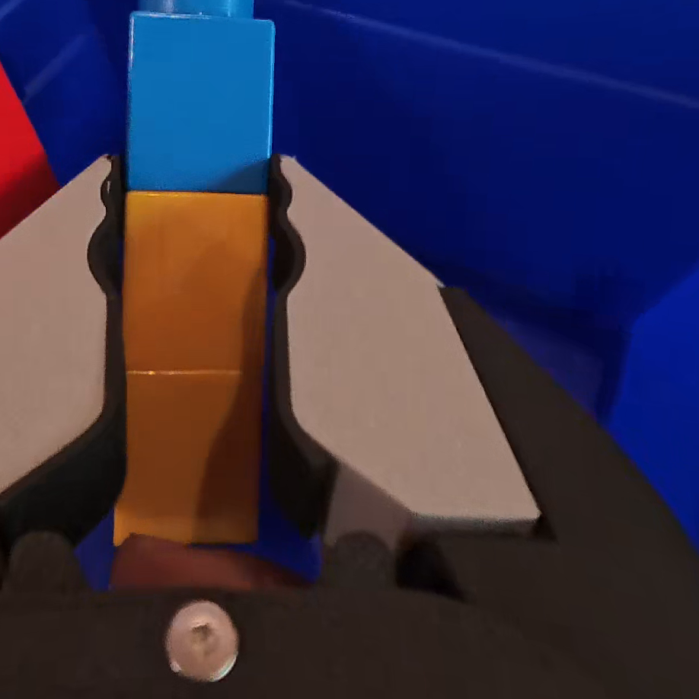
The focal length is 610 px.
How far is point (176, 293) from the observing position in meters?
0.121

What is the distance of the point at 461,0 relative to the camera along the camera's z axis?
0.139m

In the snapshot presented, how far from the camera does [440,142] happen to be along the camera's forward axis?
0.573 ft

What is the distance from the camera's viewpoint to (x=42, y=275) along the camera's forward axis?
0.283 feet

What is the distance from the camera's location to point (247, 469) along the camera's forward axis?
0.434 feet

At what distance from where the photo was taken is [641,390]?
0.183m

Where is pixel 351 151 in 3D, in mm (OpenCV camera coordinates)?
(0, -63, 188)

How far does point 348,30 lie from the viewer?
6.06 inches

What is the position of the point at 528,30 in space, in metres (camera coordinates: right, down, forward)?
(0.039, -0.074, 0.141)

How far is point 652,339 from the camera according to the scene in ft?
0.624

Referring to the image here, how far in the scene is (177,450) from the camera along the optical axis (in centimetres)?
12.7

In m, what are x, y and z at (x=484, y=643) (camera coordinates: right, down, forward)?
(0.009, 0.022, 0.060)
